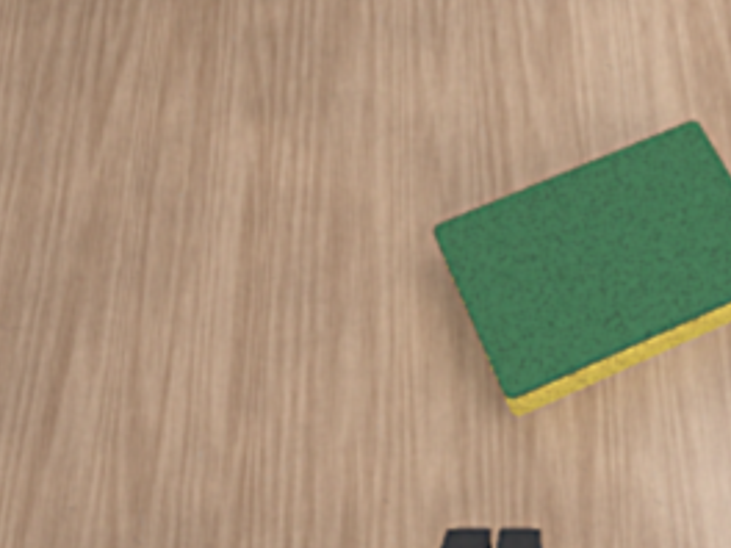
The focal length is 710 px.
1. Which has the larger distance to the camera, the sponge at (607, 264) or pixel (411, 397)?
Depth comparison of the sponge at (607, 264) and pixel (411, 397): the farther is pixel (411, 397).
2. Depth of pixel (452, 399) from the viewer? A rough figure will do.
The scene depth at pixel (452, 399) is 24 centimeters.
3. Which is more close to camera, pixel (635, 411) or pixel (369, 20)?
Between pixel (369, 20) and pixel (635, 411), the nearer to the camera turns out to be pixel (635, 411).
4. How much distance lies between pixel (629, 206) and the sponge at (607, 264), point to point? A rough figure will do.
The 3D distance between pixel (629, 206) and the sponge at (607, 264) comes to 2 centimeters.
5. how far pixel (369, 20) from pixel (206, 383)
A rough figure will do.
The vector from pixel (369, 20) to pixel (206, 383) has a length of 16 centimeters.
6. Can you estimate how far pixel (364, 480) is from pixel (452, 399)? A rough figure will do.
distance from pixel (452, 399) to pixel (364, 480) is roughly 4 centimeters
